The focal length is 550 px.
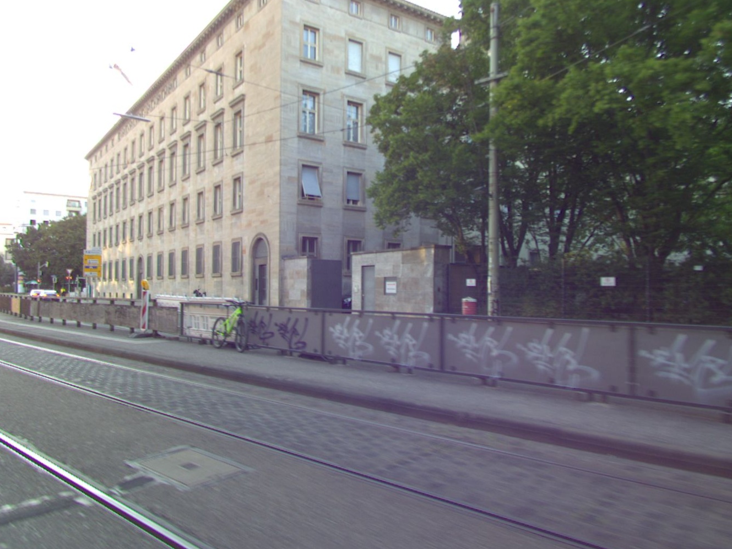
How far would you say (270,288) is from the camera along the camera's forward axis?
3195 cm

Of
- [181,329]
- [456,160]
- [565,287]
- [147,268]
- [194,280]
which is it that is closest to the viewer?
[181,329]

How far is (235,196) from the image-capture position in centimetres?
3648

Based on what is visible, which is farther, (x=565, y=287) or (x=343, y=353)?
(x=565, y=287)

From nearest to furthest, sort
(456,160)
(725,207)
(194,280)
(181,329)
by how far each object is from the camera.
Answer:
(181,329) → (725,207) → (456,160) → (194,280)

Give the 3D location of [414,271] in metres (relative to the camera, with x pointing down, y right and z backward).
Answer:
(-0.13, 1.96, -22.91)

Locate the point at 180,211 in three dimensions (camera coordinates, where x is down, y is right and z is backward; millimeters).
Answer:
(-5120, -15436, -44619)

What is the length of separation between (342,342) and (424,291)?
43.1 feet

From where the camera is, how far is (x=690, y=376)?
616 cm

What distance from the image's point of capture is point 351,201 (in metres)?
34.9

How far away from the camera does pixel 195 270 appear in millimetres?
41921

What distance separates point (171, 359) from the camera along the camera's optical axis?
1005 cm

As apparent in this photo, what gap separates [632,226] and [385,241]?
21.5 metres

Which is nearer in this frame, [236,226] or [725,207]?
[725,207]

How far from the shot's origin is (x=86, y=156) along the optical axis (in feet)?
247

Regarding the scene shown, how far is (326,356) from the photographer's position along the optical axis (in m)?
9.93

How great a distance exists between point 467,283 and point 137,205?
142 feet

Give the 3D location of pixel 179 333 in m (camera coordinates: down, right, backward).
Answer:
(1.46, -4.76, -13.62)

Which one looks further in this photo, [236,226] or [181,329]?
[236,226]

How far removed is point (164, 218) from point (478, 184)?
34.8m

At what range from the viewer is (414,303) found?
22796 mm

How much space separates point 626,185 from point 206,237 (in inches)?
1194

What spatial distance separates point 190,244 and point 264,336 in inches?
1334
